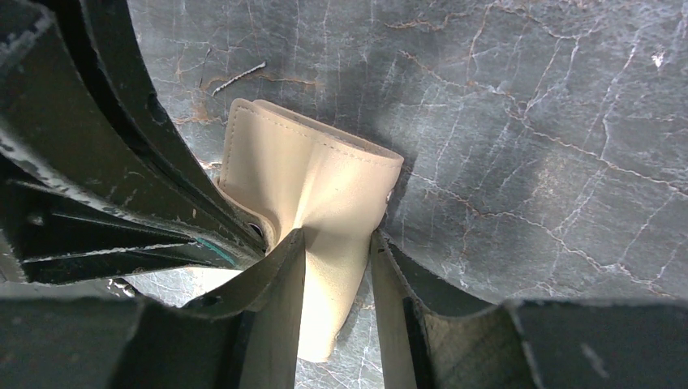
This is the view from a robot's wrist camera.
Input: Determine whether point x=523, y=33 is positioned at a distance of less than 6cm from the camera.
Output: No
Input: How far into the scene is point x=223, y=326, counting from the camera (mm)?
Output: ~46mm
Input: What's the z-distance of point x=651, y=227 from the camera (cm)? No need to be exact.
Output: ~11cm
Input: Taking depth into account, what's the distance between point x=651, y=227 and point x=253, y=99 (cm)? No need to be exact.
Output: ~16cm
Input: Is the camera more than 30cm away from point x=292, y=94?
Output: No
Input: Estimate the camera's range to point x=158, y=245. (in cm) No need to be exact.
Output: ~12cm
